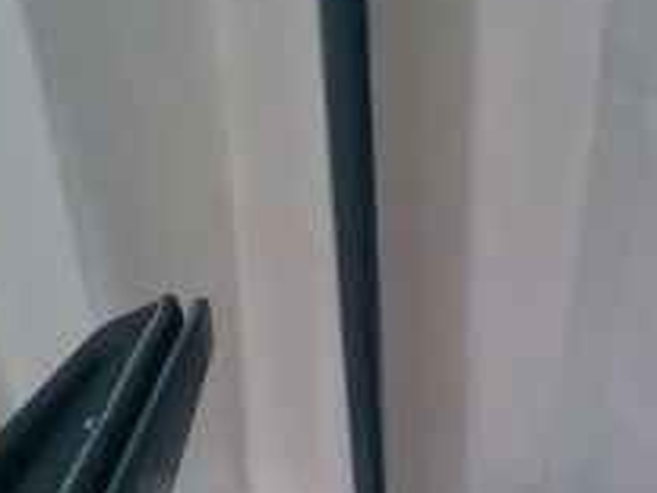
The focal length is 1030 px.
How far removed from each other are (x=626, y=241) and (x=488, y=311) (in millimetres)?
136

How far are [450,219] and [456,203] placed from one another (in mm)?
13

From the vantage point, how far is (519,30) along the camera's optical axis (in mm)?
639

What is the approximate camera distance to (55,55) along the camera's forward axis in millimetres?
638

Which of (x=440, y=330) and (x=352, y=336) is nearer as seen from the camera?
(x=352, y=336)

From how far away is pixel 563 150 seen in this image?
0.672 meters

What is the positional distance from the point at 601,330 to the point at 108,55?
0.370m

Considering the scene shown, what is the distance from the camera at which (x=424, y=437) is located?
2.708ft

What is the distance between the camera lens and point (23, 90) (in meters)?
0.655

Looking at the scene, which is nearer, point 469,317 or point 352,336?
point 352,336

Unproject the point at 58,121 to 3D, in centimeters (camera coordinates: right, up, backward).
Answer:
(-15.8, 7.3, -66.0)

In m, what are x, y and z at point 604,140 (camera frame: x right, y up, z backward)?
(0.176, 0.069, -0.649)

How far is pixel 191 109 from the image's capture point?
66.8 centimetres

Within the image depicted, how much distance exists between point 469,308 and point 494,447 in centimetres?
14.7

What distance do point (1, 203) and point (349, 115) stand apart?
35.5cm

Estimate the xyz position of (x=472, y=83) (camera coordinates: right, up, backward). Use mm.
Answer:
(92, 104, -664)

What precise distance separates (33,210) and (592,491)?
470mm

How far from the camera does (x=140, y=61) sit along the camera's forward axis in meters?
0.648

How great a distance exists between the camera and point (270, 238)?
699 millimetres

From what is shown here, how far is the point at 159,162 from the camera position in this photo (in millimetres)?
687
